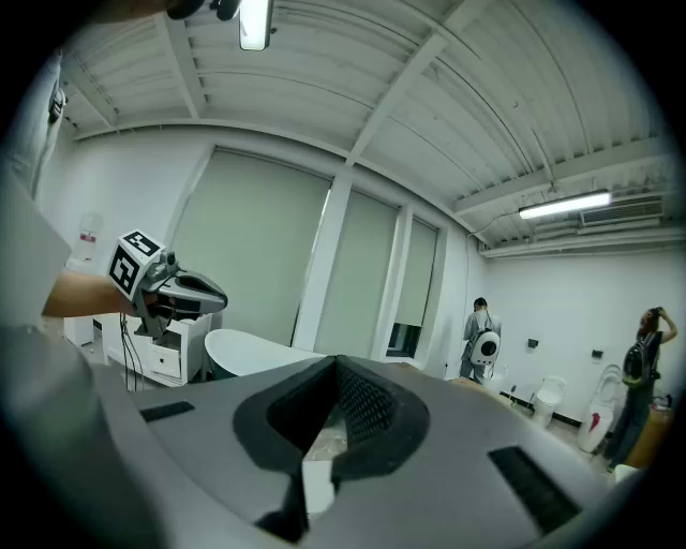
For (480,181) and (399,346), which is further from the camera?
(399,346)

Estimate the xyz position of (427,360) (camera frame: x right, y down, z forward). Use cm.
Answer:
(126.9, 124.1, 209.9)

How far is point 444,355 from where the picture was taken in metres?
2.232

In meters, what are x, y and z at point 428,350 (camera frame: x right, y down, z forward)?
(1.265, 1.064, 2.098)

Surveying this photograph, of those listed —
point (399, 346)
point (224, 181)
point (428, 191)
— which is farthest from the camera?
point (399, 346)

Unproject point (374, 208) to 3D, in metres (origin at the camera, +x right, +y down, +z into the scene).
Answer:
(0.428, -0.907, 2.006)

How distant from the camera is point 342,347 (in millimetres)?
1874

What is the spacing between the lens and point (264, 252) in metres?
1.568

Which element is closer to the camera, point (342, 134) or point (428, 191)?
point (342, 134)

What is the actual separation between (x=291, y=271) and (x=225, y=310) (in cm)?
79.8

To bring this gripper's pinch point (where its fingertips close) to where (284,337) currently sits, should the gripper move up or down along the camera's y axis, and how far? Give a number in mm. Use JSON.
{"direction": "down", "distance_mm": 592}

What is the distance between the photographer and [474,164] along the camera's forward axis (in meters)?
1.290

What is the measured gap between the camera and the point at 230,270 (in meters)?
1.459

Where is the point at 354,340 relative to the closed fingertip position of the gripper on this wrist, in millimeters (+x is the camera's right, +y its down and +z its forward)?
(158, 725, 1818)

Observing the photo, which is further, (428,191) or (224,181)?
(428,191)

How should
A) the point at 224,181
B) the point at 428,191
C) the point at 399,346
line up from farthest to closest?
the point at 399,346, the point at 428,191, the point at 224,181

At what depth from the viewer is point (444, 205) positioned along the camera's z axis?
6.407 ft

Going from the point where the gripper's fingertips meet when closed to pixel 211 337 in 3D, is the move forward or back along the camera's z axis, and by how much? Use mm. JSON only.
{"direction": "forward", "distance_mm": 901}

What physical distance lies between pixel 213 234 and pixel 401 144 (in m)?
2.203

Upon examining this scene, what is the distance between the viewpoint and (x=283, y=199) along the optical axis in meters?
1.616

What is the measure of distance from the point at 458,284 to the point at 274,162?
10.248 ft

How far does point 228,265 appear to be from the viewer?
4.756ft

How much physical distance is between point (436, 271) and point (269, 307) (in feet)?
7.746

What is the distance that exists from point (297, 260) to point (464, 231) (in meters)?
2.823

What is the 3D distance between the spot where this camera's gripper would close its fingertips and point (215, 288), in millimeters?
255

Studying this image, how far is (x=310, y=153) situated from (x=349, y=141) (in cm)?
46.1

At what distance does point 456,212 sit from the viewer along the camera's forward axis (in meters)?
1.985
